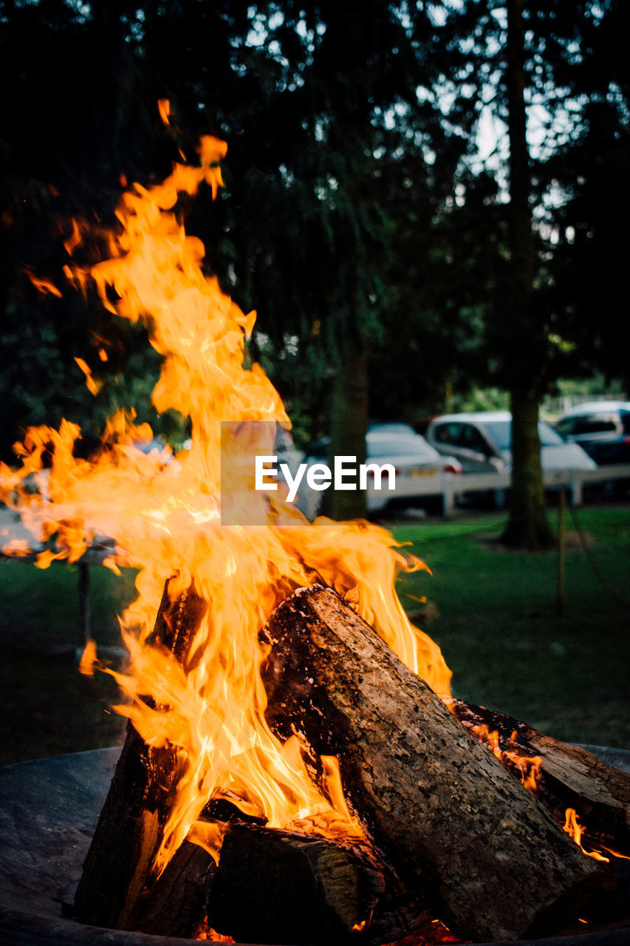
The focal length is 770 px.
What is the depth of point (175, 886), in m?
1.892
